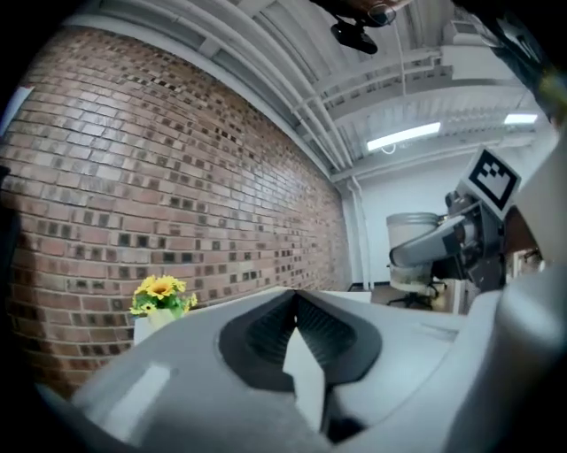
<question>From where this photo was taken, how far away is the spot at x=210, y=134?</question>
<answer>About 62.0 centimetres.</answer>
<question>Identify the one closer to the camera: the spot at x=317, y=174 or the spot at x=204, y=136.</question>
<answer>The spot at x=204, y=136.</answer>
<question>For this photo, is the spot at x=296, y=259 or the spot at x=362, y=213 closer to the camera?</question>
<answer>It looks like the spot at x=296, y=259 is nearer.</answer>
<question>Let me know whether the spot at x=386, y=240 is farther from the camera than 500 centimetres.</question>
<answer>no</answer>
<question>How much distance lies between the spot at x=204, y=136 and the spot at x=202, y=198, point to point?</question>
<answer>It's about 37.0 centimetres.</answer>
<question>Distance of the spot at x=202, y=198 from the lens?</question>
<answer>About 56.2 centimetres.</answer>
